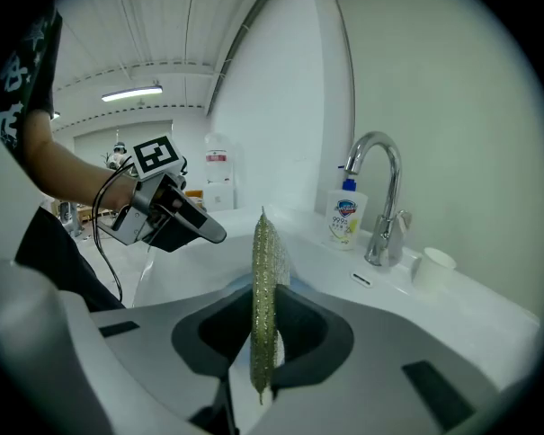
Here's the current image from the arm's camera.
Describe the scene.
A gripper holds a thin, textured green item over a white sink. A curved metal faucet, a pump bottle and a white cup are at the right. On the left, a person's arm is beside another gripper that carries a black-and-white marker.
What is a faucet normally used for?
It is used to turn a flow of water on and off.
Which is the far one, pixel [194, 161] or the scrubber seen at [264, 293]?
pixel [194, 161]
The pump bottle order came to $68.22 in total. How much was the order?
The order came to $68.22.
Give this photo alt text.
A gripper holding a thin green item above a white sink, with a second gripper at the left.
